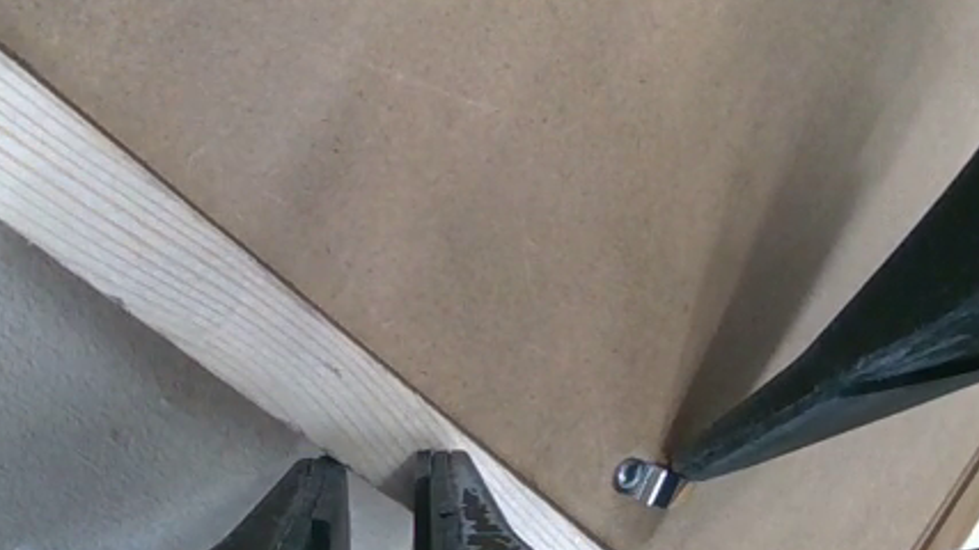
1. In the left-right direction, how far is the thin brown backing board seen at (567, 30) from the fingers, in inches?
right by 1.1
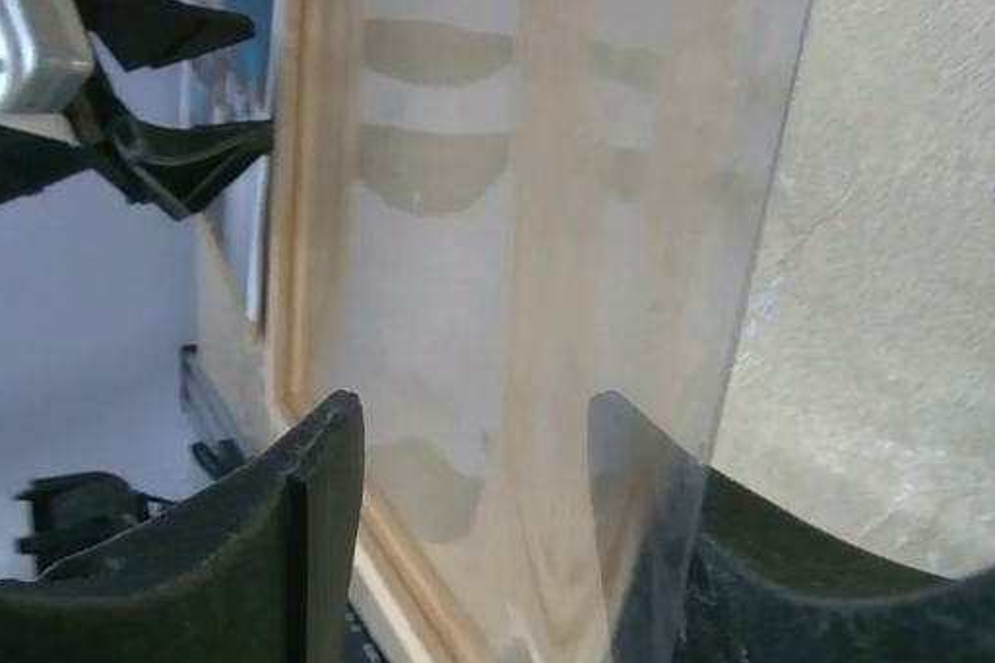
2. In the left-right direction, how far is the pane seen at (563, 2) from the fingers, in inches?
right by 1.0
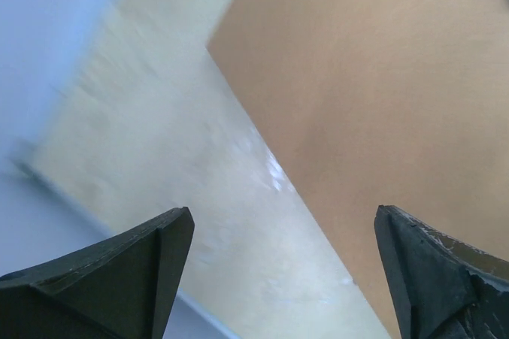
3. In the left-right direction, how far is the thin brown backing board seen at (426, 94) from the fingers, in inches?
right by 3.9
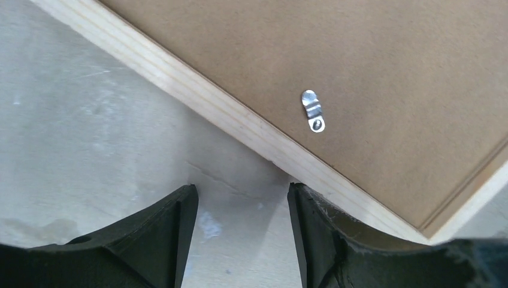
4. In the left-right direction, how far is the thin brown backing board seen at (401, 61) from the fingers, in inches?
right by 3.2
